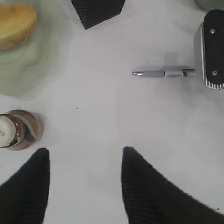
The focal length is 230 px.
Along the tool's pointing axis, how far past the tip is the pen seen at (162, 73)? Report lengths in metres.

0.299 m

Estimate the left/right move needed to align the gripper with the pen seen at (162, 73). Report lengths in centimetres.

13.7 cm right

